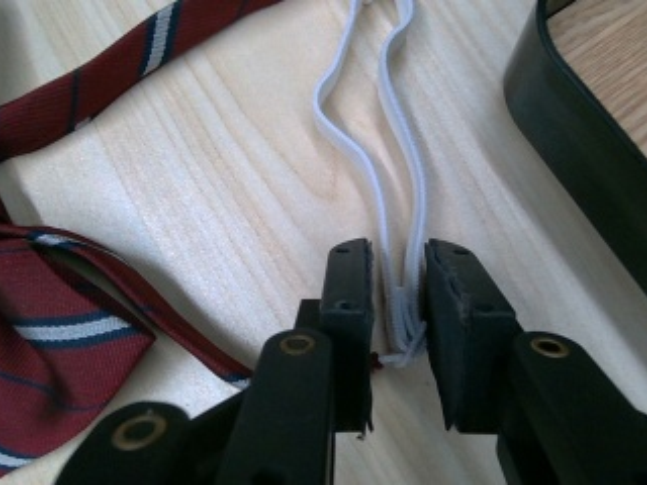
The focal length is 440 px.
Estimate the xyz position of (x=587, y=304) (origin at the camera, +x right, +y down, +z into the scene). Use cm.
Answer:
(6.6, 1.6, 10.6)

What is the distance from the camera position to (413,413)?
0.352 feet

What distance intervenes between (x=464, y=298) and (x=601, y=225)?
2.40 inches

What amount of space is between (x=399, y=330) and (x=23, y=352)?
91 millimetres

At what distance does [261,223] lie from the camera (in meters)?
0.12

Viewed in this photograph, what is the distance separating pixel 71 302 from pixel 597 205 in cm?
12.4

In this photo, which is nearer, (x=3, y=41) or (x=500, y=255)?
(x=500, y=255)

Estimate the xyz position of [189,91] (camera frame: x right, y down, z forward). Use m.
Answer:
(-0.038, -0.043, 0.128)

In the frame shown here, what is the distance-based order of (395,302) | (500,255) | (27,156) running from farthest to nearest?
(27,156)
(500,255)
(395,302)

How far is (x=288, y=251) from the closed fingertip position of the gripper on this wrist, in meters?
0.03

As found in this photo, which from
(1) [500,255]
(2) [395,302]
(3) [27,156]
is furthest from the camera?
(3) [27,156]

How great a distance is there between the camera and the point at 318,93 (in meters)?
0.12

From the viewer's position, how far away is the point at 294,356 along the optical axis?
0.210ft

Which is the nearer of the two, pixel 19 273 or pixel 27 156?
pixel 19 273

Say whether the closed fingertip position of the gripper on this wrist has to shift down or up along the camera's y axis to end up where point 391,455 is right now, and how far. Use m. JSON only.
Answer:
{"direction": "down", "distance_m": 0.046}

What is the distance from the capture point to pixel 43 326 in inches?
3.92

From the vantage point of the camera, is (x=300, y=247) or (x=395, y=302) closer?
(x=395, y=302)

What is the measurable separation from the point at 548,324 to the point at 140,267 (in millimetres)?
108

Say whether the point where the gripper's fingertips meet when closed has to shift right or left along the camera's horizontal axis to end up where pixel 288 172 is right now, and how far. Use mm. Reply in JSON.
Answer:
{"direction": "left", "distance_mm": 26}

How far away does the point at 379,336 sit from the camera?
0.302ft

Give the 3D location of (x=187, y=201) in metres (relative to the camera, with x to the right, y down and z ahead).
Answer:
(-0.037, -0.011, 0.123)

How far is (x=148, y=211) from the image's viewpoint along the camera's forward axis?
0.12m

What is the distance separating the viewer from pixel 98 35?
0.442 feet

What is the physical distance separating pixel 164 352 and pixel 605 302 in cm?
11.3

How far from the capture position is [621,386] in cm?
10.2

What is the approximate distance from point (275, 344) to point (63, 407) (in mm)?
70

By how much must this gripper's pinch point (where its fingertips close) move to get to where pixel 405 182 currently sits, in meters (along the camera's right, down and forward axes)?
(0.005, -0.022, 0.005)
